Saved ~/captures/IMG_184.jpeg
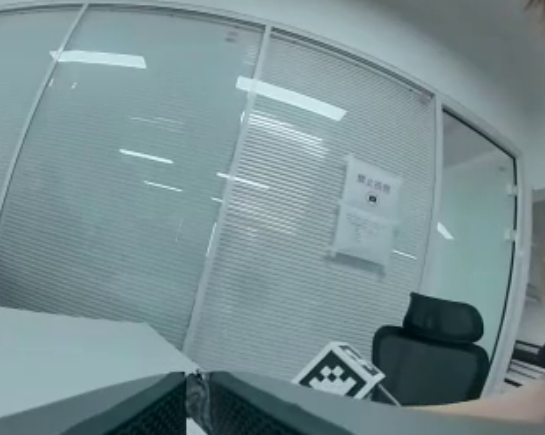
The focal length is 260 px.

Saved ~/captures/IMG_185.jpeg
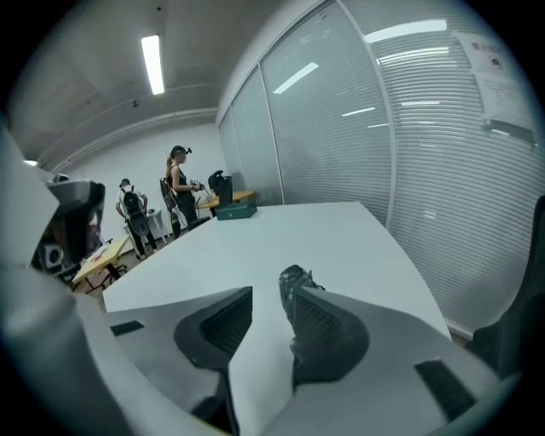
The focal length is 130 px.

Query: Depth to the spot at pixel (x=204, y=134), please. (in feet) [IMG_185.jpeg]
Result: roughly 7.4 feet
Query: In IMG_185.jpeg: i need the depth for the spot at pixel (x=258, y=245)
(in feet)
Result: roughly 1.5 feet
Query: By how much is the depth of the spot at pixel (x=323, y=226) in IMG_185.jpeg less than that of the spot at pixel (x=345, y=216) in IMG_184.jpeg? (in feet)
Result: 2.5 feet
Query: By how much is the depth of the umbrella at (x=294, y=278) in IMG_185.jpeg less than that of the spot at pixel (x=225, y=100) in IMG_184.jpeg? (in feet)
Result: 3.2 feet
